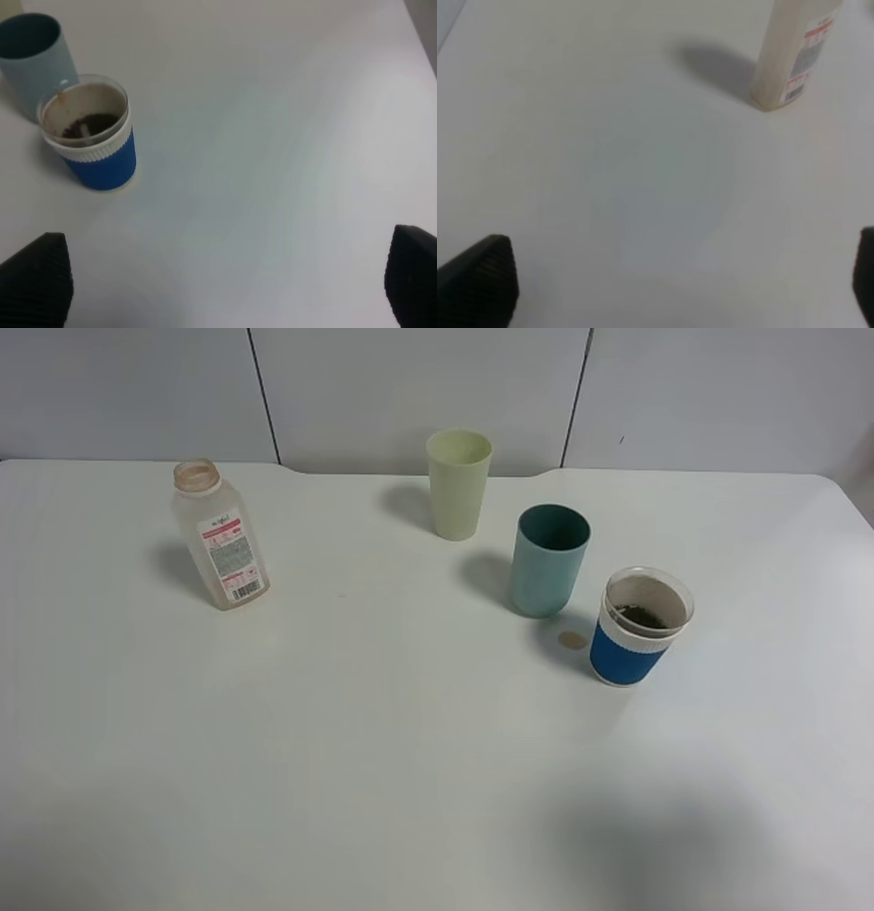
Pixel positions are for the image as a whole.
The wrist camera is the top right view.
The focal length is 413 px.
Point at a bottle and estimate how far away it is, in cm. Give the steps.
Position in the image: (793, 57)
Endpoints: (764, 38), (816, 60)
Size in the image = sqrt((816 - 764)^2 + (60 - 38)^2) = 56 px
True size: about 5.9 cm
Distance = focal length * true size / size in the image = 413 * 5.9 / 56 = 43.5 cm
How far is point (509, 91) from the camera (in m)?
0.465
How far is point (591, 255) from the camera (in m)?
0.350
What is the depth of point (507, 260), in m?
0.120
